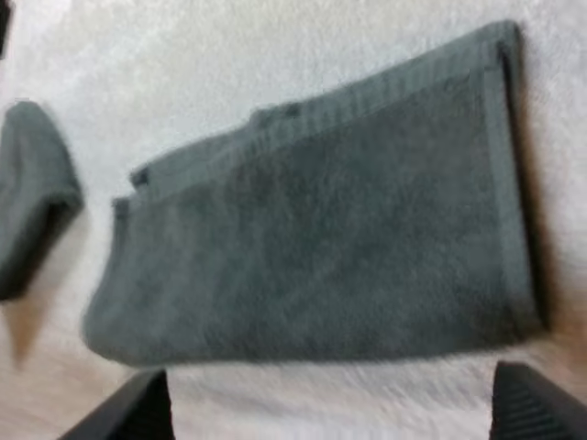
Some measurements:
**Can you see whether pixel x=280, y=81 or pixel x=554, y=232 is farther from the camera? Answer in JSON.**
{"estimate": "pixel x=280, y=81"}

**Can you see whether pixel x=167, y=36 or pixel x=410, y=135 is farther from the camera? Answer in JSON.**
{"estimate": "pixel x=167, y=36"}

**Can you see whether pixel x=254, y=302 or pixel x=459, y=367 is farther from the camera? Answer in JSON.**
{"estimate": "pixel x=254, y=302"}

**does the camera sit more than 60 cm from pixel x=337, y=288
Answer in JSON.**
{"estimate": false}

